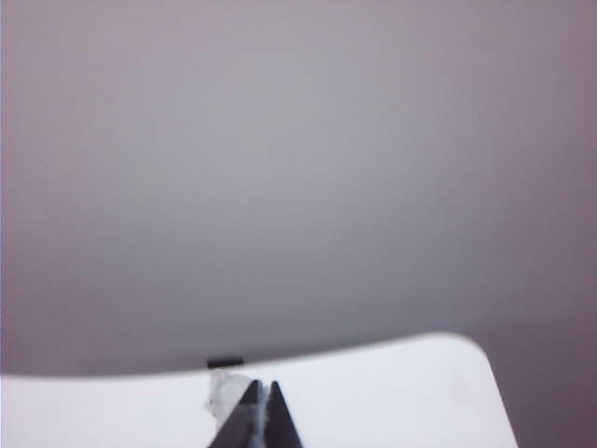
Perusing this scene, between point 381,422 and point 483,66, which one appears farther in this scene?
point 483,66

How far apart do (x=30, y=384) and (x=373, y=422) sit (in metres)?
0.472

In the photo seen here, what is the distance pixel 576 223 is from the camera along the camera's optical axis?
67.9cm

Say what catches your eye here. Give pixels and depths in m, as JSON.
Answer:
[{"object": "table", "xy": [392, 393], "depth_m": 0.427}]

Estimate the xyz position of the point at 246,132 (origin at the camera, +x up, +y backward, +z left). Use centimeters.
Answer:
(13.0, -60.8, 8.2)

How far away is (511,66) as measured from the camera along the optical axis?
597 millimetres

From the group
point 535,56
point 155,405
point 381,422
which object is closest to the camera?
point 381,422

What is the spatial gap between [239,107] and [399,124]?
0.759 feet

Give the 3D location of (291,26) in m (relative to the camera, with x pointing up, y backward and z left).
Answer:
(0.262, -0.569, 0.017)

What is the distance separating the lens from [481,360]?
0.438 m

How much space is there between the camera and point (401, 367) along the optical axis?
17.86 inches

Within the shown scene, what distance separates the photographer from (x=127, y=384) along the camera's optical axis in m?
0.533

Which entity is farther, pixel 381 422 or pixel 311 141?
pixel 311 141

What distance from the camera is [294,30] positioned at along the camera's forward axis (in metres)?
0.571

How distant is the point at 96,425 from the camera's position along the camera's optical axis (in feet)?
1.582

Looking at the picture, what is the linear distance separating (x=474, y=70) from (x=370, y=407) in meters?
0.466

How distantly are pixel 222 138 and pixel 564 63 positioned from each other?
0.492 meters

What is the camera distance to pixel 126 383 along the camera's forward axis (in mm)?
535
